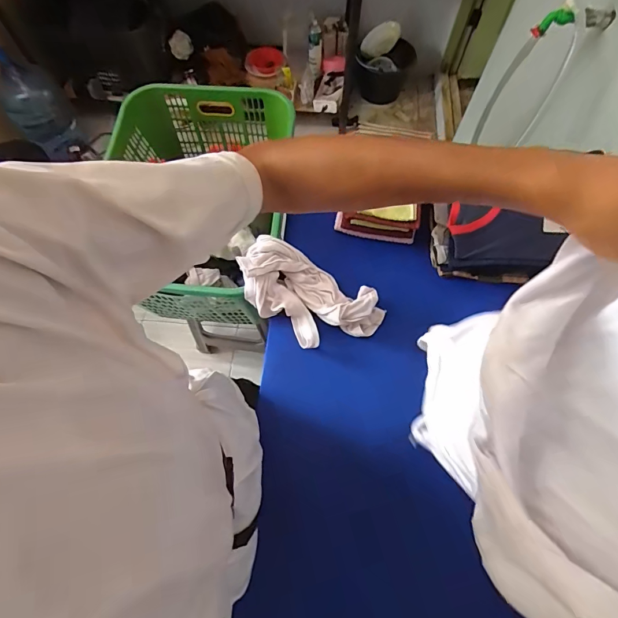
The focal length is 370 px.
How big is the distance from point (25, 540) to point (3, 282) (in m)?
0.12

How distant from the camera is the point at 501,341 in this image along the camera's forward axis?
326 mm

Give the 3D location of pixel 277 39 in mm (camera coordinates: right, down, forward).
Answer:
(-158, -1374, 1837)

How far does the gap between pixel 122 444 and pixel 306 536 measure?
1.647 ft

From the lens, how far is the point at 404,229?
0.76 meters

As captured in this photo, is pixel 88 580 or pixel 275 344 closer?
pixel 88 580

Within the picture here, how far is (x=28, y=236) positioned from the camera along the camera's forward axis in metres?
0.20

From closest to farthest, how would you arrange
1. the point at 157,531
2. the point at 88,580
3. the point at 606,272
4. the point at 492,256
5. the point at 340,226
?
the point at 88,580 → the point at 157,531 → the point at 606,272 → the point at 492,256 → the point at 340,226

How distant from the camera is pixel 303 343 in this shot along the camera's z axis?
0.69m

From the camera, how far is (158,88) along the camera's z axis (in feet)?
3.07

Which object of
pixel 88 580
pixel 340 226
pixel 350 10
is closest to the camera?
pixel 88 580

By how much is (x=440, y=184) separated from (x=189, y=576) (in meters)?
0.35

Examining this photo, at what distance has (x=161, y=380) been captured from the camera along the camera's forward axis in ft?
1.04

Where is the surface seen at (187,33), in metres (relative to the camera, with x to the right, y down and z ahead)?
(-0.605, -1.368, 1.795)

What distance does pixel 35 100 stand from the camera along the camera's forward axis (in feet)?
5.14

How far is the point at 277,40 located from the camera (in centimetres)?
185.8

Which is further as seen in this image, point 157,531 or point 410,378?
point 410,378

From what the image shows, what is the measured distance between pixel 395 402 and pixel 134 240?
0.56 m

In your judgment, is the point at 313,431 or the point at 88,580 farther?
the point at 313,431

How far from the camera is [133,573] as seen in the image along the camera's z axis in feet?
0.73

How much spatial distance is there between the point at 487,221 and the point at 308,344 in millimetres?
407

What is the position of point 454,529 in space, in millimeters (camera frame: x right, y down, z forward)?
(233, 352, 602)

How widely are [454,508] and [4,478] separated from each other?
0.64m
